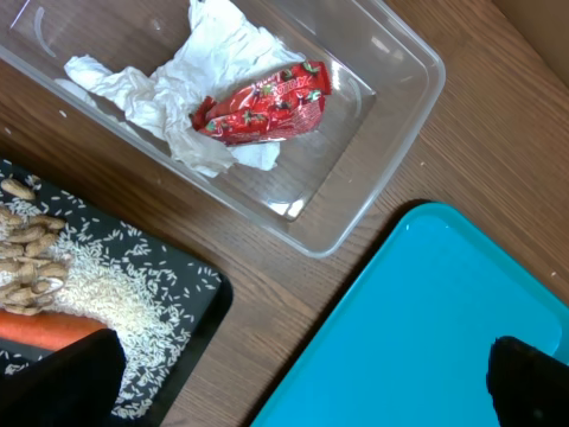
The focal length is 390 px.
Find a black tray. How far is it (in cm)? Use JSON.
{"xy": [206, 295], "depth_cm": 36.7}
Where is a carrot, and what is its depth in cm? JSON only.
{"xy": [49, 331], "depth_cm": 31.7}
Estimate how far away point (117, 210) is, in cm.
34.3
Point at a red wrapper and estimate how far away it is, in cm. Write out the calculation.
Position in the image: (273, 110)
Edge pixels: (205, 133), (329, 88)
Span in the image = sqrt((329 - 205)^2 + (133 - 88)^2) = 132 px
Actual span ≈ 11.1 cm
Depth = focal length * actual span / span in the image = 390 * 11.1 / 132 = 32.8 cm
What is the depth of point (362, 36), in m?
0.317
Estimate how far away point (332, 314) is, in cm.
39.2
